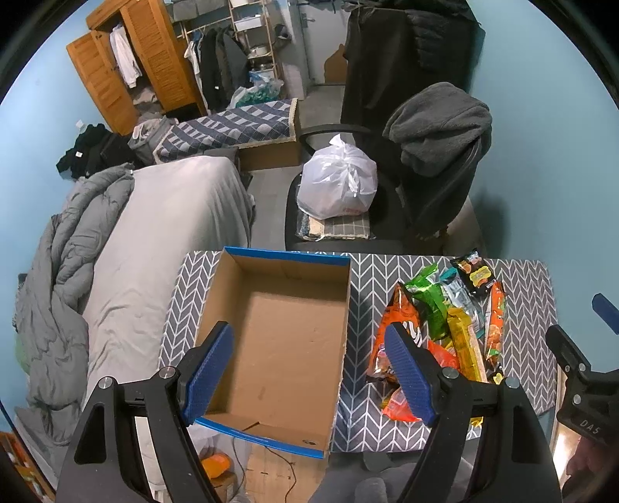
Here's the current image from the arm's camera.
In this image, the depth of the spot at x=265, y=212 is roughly 1.45 m.
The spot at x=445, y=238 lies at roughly 1.07 m from the camera.
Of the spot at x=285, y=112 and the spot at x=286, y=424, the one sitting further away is the spot at x=285, y=112.
